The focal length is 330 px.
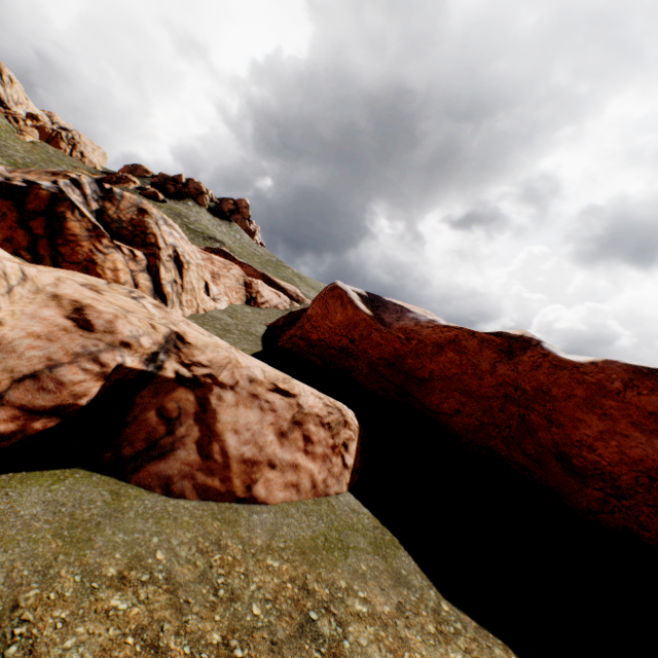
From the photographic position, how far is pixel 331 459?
35.9 ft

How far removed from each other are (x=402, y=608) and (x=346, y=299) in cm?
1465

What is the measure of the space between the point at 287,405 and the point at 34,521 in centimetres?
642

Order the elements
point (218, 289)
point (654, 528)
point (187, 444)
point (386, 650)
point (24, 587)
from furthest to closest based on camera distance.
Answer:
point (218, 289) → point (654, 528) → point (187, 444) → point (386, 650) → point (24, 587)

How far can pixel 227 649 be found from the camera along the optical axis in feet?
18.1

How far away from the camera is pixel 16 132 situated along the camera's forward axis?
172 ft

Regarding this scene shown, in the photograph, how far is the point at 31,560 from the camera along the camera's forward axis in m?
5.42

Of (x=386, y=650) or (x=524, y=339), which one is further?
(x=524, y=339)

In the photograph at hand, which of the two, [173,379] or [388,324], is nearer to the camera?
[173,379]

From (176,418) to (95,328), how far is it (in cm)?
298

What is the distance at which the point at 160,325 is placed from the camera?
9.70m

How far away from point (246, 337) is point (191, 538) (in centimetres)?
1503

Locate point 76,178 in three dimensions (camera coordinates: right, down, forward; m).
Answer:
(-13.62, -8.13, 17.75)

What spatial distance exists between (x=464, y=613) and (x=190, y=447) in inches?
312

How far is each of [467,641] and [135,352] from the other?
10325 mm

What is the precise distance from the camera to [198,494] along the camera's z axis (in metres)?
8.23

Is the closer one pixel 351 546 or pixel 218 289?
pixel 351 546

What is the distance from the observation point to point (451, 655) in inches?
273

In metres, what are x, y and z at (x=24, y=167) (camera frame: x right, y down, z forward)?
(-37.06, -19.69, 40.00)

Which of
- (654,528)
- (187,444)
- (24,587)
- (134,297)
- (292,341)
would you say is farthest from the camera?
(292,341)

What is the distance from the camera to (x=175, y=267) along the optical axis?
68.2 ft

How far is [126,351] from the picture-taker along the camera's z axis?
8.18 metres

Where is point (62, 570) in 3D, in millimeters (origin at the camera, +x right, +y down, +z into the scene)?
(-4463, 4033, 5504)
